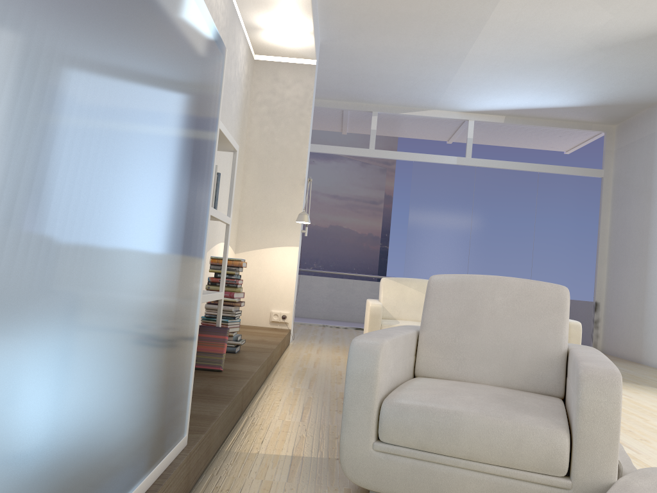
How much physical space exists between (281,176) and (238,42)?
1523 mm

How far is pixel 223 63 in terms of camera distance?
2.00 metres

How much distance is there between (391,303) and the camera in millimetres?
6348

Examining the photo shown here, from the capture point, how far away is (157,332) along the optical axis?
1514 mm

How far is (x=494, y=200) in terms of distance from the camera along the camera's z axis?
901 cm

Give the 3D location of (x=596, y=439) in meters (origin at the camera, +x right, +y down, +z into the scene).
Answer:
(0.84, 0.61, 1.79)

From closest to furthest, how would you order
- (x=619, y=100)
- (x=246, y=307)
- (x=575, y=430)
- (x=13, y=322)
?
(x=13, y=322)
(x=575, y=430)
(x=246, y=307)
(x=619, y=100)

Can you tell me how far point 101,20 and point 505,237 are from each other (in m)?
8.58

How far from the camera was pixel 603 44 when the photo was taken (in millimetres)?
6219

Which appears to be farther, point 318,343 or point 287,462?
point 318,343

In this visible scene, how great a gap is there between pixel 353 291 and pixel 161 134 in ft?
28.7

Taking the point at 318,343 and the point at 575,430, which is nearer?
the point at 575,430

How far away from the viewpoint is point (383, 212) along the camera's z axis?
55.0 ft

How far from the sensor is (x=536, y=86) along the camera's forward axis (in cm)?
766

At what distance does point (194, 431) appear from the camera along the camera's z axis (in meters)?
2.14

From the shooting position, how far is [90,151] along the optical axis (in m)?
1.02

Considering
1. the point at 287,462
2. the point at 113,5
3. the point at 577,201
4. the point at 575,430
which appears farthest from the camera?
the point at 577,201

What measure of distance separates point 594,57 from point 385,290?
3.62 m

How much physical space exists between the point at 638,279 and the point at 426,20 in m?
4.75

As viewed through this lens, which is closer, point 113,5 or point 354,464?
point 113,5

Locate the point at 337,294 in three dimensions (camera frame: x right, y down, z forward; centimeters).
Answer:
(16, 84, 1005)

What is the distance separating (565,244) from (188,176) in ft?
27.5

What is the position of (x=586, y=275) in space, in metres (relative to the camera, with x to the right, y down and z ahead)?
(4.04, 0.46, 8.93)
